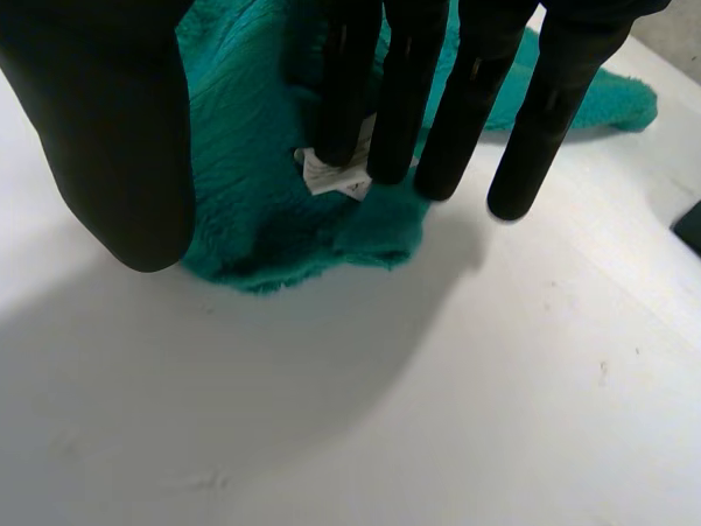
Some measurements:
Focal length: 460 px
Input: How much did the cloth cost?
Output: I can't tell the cloth's price from the photo.
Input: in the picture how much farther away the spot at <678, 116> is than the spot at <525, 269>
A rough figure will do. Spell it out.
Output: Two hundred thirty-three millimetres.
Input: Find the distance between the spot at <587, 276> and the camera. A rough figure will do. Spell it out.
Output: One hundred ninety-one millimetres.
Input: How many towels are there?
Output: There is one towel in view.
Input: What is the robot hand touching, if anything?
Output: The black fingers are over a teal cloth, but I can't tell for sure whether they are touching it.
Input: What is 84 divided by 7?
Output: 84 divided by 7 is 12.
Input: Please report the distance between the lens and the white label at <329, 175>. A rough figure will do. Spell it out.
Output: One hundred thirty-five millimetres.
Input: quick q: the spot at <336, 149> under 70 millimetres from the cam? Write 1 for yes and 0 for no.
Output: 0
